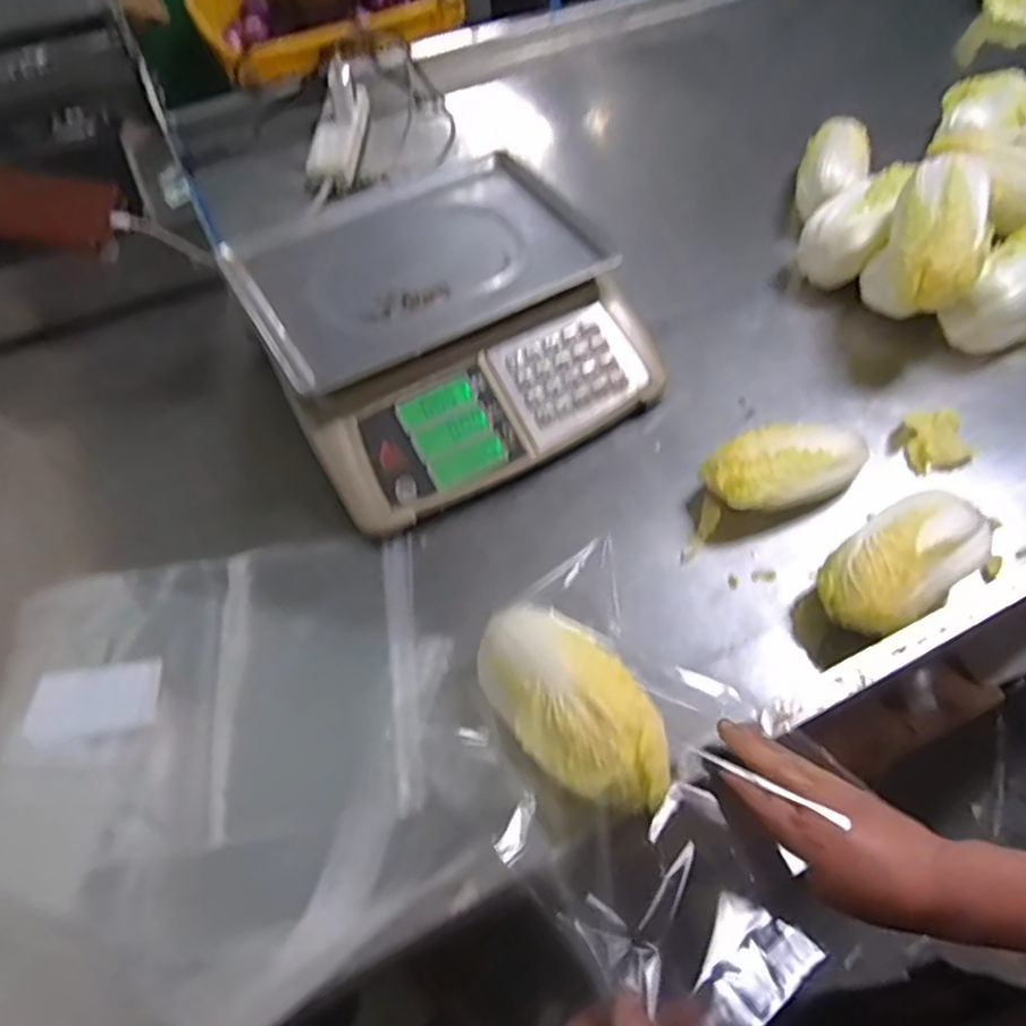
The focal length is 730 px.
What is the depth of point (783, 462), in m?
0.636
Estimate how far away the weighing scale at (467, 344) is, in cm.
74.1
